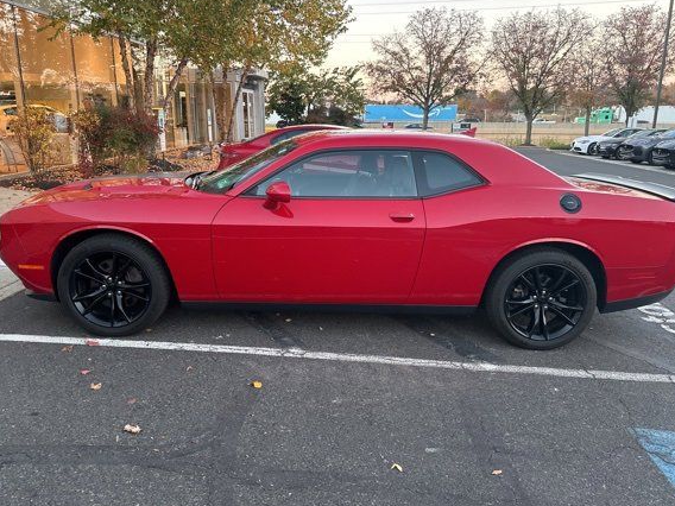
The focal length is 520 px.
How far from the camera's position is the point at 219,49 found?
11.3 meters

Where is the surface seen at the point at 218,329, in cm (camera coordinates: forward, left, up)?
(411, 95, -61)

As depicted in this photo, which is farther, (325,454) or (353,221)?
(353,221)

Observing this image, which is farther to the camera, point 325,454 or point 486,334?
point 486,334

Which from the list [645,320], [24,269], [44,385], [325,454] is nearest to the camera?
[325,454]

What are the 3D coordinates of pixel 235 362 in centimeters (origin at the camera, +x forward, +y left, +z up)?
(359, 70, -76)

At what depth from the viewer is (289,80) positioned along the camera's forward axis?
102 feet

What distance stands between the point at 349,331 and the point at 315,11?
1472 cm

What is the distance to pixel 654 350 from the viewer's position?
4.06 meters

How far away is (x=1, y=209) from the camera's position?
8.19 m

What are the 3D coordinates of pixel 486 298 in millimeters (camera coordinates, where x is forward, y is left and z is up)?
(3951, -1118, -344)

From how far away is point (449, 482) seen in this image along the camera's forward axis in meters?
2.52

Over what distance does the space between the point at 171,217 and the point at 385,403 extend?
1946 mm

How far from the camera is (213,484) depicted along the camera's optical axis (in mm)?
2422

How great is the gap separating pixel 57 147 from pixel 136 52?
239 inches

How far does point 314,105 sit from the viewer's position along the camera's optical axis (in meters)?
33.9

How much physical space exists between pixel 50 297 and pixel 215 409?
175 centimetres

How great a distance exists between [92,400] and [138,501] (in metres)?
0.99

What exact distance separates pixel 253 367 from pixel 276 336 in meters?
0.52

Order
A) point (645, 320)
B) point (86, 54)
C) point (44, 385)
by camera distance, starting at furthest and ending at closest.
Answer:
point (86, 54)
point (645, 320)
point (44, 385)

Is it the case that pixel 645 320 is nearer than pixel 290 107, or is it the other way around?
pixel 645 320

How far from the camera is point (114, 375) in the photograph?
334cm

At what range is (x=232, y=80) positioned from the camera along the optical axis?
82.1 feet
